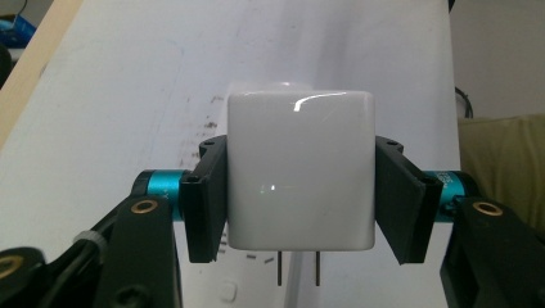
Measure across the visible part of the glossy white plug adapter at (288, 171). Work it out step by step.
Real size ≈ 4.3 cm
Endpoints: (228, 171), (373, 171)
Size in the image = 373 - 228 = 145 px
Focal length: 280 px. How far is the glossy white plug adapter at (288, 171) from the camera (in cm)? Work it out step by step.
Depth = focal length · real size / size in the image = 280 · 4.3 / 145 = 8.3 cm
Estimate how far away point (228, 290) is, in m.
0.207
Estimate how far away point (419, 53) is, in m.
0.288
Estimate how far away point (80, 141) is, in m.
0.320
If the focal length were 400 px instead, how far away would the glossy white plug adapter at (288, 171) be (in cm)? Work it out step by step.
Depth = focal length · real size / size in the image = 400 · 4.3 / 145 = 11.9 cm
